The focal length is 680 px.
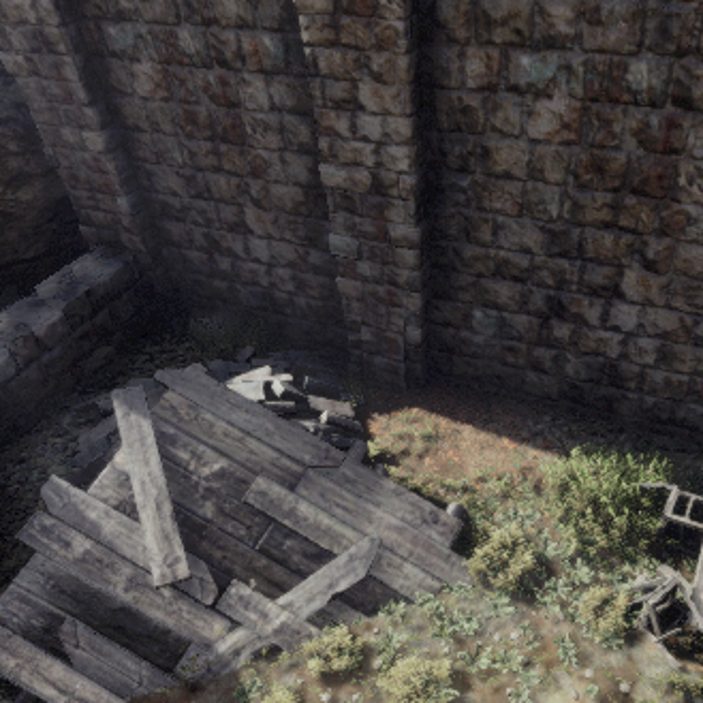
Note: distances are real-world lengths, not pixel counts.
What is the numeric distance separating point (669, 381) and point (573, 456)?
1.73m

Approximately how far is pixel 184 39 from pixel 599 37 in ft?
17.4

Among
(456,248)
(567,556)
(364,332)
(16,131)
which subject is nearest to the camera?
(567,556)

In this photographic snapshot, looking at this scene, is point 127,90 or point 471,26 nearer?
point 471,26

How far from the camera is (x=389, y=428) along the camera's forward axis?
1025 centimetres

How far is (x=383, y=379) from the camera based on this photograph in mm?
11001

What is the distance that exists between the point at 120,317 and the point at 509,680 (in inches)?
347

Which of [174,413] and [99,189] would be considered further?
[99,189]

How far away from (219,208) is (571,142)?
18.3ft

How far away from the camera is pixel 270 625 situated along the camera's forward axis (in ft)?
23.9

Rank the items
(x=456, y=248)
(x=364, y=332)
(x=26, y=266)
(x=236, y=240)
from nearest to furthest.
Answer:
(x=456, y=248), (x=364, y=332), (x=236, y=240), (x=26, y=266)

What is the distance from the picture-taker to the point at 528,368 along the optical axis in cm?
1015

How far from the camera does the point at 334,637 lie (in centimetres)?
723

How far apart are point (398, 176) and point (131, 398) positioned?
4266 mm

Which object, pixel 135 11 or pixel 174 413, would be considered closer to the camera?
pixel 174 413

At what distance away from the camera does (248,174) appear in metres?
10.6

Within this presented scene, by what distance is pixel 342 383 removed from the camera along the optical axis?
11.0m

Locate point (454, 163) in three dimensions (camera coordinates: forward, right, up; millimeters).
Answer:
(8928, 1334, 2263)

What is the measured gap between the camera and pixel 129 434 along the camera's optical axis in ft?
27.4

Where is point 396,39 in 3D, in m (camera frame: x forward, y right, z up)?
(8.02, 0.55, 3.28)

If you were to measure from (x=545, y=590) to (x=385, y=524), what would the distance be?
2066mm

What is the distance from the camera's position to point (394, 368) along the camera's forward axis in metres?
10.8

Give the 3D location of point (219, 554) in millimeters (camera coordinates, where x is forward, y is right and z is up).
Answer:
(7758, -1492, -2364)
